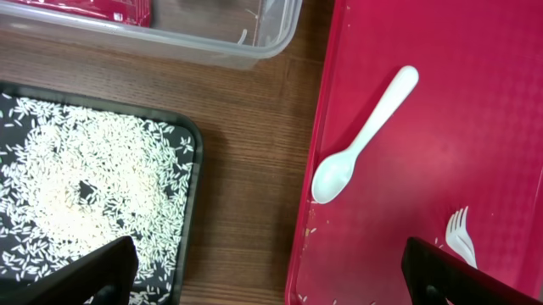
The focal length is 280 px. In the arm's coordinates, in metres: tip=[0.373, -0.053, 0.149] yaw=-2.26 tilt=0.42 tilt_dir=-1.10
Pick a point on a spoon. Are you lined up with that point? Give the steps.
Spoon: at (333, 176)
Going straight down, the gripper lands at: (239, 177)
Offset right in the image ≈ 0.087 m
Offset up in the image ≈ 0.002 m
Image right, in the arm's axes = (cos(yaw), sin(yaw)) = (cos(-2.26), sin(-2.26)) = (-0.636, -0.772)
Image up, in the arm's axes = (-sin(yaw), cos(yaw)) = (0.772, -0.636)
Move = offset right × image right + offset up × image up = 0.087 × (-0.636, -0.772) + 0.002 × (0.772, -0.636) = (-0.054, -0.068) m
Target = tip + move = (0.373, -0.053) + (-0.054, -0.068) = (0.319, -0.121) m
Length of the move = √((-0.054)² + (-0.068)²) = 0.087 m
Lined up (within 0.02 m)? 0.087 ≥ 0.02, so no
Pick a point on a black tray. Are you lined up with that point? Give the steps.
Black tray: at (13, 89)
Going straight down, the gripper lands at: (239, 177)
Offset right in the image ≈ -0.174 m
Offset up in the image ≈ 0.073 m
Image right, in the arm's axes = (cos(yaw), sin(yaw)) = (cos(-2.26), sin(-2.26)) = (-0.636, -0.772)
Image up, in the arm's axes = (-sin(yaw), cos(yaw)) = (0.772, -0.636)
Move = offset right × image right + offset up × image up = -0.174 × (-0.636, -0.772) + 0.073 × (0.772, -0.636) = (0.167, 0.088) m
Target = tip + move = (0.373, -0.053) + (0.167, 0.088) = (0.540, 0.035) m
Length of the move = √(0.167² + 0.088²) = 0.189 m
Lined up (within 0.02 m)? 0.189 ≥ 0.02, so no
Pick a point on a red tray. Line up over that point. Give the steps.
Red tray: at (451, 158)
Going straight down, the gripper lands at: (239, 177)
Offset right in the image ≈ 0.223 m
Offset up in the image ≈ 0.017 m
Image right, in the arm's axes = (cos(yaw), sin(yaw)) = (cos(-2.26), sin(-2.26)) = (-0.636, -0.772)
Image up, in the arm's axes = (-sin(yaw), cos(yaw)) = (0.772, -0.636)
Move = offset right × image right + offset up × image up = 0.223 × (-0.636, -0.772) + 0.017 × (0.772, -0.636) = (-0.129, -0.183) m
Target = tip + move = (0.373, -0.053) + (-0.129, -0.183) = (0.244, -0.236) m
Length of the move = √((-0.129)² + (-0.183)²) = 0.224 m
Lined up to begin with (within 0.02 m)? 0.224 ≥ 0.02, so no
